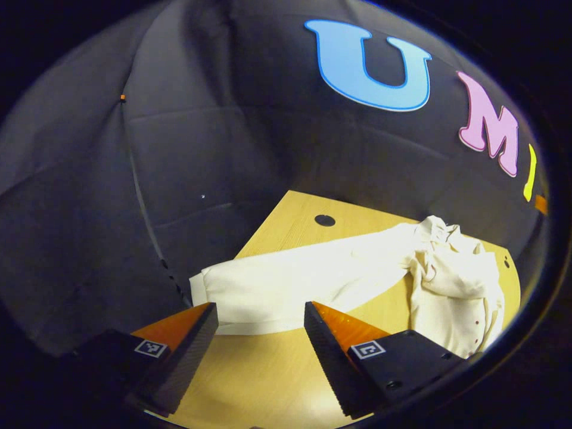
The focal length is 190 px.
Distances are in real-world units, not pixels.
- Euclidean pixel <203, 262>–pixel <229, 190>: 30.6 cm.
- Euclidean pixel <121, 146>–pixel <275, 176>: 44.1 cm.
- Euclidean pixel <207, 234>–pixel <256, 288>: 37.5 cm.
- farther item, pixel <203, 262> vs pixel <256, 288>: Pixel <203, 262>.
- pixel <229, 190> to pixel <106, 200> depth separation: 28.4 cm.
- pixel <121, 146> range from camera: 29.0 cm.
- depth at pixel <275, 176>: 55.9 cm.
